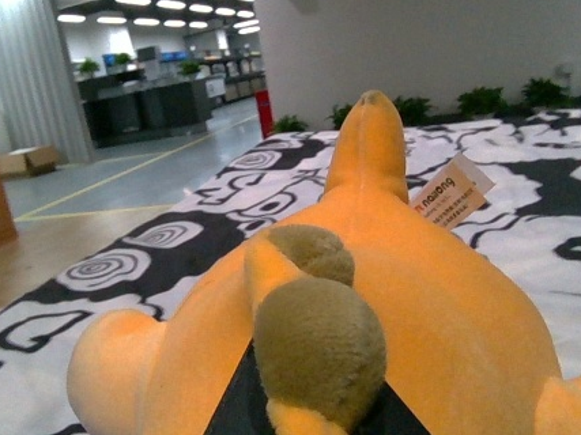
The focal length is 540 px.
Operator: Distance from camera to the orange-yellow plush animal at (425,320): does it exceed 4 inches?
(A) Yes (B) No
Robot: (A)
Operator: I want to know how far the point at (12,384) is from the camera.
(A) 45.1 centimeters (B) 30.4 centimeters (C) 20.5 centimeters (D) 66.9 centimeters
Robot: (A)
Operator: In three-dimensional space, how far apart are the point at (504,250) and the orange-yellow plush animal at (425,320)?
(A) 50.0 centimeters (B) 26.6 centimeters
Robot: (A)
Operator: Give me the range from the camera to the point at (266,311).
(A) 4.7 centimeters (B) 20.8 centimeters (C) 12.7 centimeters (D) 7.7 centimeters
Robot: (D)
